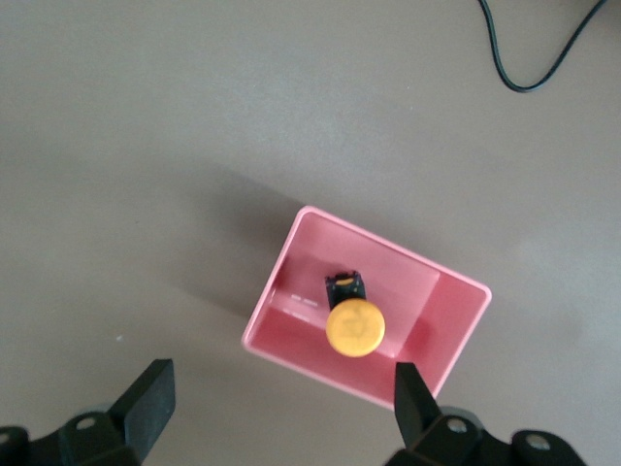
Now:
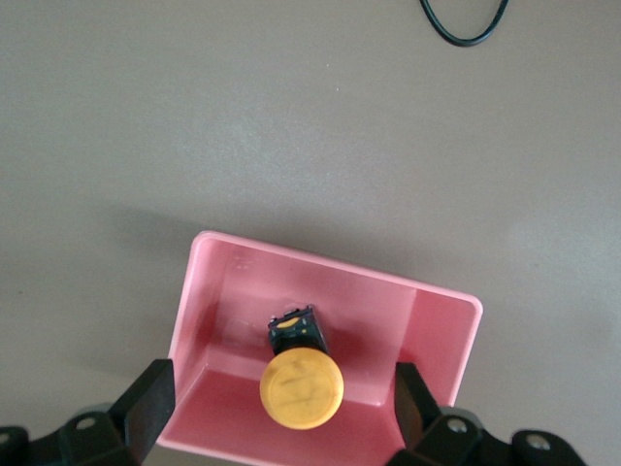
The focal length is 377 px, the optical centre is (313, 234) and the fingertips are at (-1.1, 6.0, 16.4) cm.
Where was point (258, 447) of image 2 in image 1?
[313, 363]
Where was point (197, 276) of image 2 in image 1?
[294, 238]
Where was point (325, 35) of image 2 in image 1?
[411, 63]
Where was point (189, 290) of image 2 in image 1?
[290, 246]
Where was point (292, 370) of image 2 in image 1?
[353, 313]
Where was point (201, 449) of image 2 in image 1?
[274, 356]
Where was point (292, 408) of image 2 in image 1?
[347, 339]
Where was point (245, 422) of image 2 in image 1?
[303, 345]
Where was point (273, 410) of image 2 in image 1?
[333, 338]
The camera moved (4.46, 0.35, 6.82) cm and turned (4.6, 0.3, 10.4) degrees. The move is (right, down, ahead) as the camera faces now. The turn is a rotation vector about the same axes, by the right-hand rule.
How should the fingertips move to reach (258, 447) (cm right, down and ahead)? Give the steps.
Same point in image 1: (313, 363)
Lens distortion: small
With the camera's turn undone = (313, 363) rotated by (-4.6, -0.3, -10.4) degrees = (338, 396)
Disparity in x = 338 - 258 = 80 px
Pixels from centre = 338 - 313 = 25 px
Depth = (focal length × move right - pixels from centre × move ahead) / disparity = (377 × 4.46 - 25 × 6.82) / 80 = (1681.42 - 170.5) / 80 = 1510.92 / 80 = 18.9 cm
Right of the camera = (x - centre x) × depth / focal length = (258 - 313) × 18.9 / 377 = -2.8 cm
Down from the camera = (y - centre y) × depth / focal length = (447 - 234) × 18.9 / 377 = 10.7 cm
From the fingertips = (right, down, depth) - fingertips = (-2.8, 10.7, 18.9) - (-1.1, 6.0, 16.4) = (-1.7, 4.7, 2.5) cm
Would closing now pinch that exact spot? no
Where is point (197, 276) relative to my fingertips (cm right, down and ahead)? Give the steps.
Same point in image 1: (294, 238)
Lens distortion: small
With the camera's turn undone = (294, 238) rotated by (-4.6, -0.3, -10.4) degrees = (296, 272)
Disparity in x = 296 - 197 = 99 px
Pixels from centre = 296 - 313 = -17 px
Depth = (focal length × move right - pixels from centre × move ahead) / disparity = (377 × 4.46 - (-17) × 6.82) / 99 = (1681.42 - (-115.94)) / 99 = 1797.36 / 99 = 18.2 cm
Right of the camera = (x - centre x) × depth / focal length = (197 - 313) × 18.2 / 377 = -5.6 cm
Down from the camera = (y - centre y) × depth / focal length = (276 - 234) × 18.2 / 377 = 2.0 cm
From the fingertips = (right, down, depth) - fingertips = (-5.6, 2.0, 18.2) - (-1.1, 6.0, 16.4) = (-4.5, -4.0, 1.8) cm
Would closing now pinch that exact spot? no
